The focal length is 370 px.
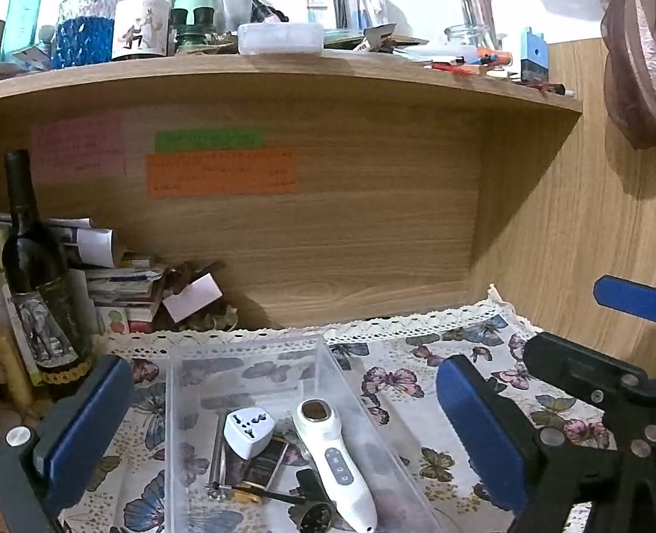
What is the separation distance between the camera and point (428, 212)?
579 millimetres

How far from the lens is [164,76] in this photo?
233mm

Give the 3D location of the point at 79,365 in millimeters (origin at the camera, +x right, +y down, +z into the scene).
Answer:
(-258, 109, 313)

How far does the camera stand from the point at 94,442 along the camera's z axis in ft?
0.23

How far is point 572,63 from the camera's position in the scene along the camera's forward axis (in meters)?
0.34

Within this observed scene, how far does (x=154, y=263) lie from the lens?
44.6 cm

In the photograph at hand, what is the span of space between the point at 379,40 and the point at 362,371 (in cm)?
37.0

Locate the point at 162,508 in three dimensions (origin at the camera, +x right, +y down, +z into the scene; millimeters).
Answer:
(-129, 202, 230)

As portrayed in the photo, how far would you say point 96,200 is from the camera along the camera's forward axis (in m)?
0.42

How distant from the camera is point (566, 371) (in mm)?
109

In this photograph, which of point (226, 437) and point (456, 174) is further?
point (456, 174)

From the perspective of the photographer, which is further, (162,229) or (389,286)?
(389,286)

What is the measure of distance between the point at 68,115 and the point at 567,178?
26.08 inches

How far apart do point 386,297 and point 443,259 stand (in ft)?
0.40

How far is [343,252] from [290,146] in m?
0.18

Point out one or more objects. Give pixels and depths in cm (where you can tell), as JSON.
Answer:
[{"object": "cluttered wooden shelf", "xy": [238, 74], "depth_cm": 25.3}, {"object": "white travel adapter", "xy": [248, 427], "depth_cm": 28.4}, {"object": "flat dark case", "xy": [259, 463], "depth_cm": 28.5}, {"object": "dark wine bottle", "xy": [38, 281], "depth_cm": 26.7}, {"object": "clear plastic bin", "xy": [190, 472]}]

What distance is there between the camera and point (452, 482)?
0.28 m
